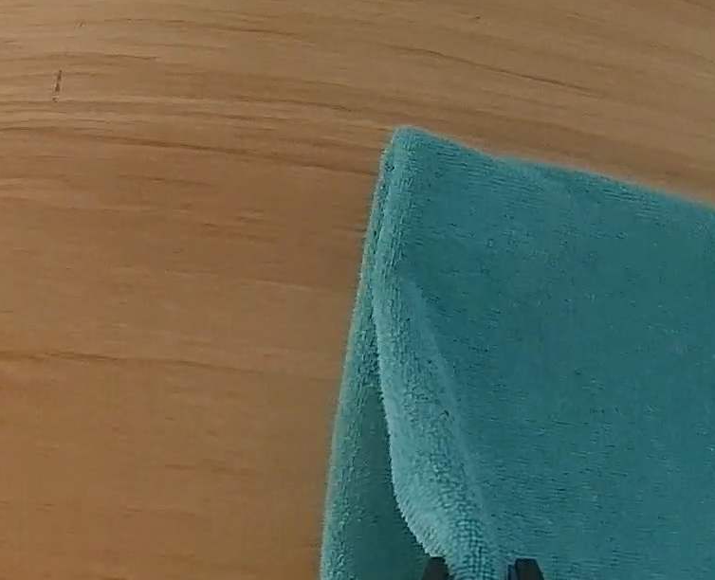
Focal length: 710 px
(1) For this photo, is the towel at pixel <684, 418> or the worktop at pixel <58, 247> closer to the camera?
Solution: towel
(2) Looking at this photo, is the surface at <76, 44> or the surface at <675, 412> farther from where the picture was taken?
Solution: surface at <76, 44>
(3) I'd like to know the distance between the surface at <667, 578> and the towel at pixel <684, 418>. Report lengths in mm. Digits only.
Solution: 46
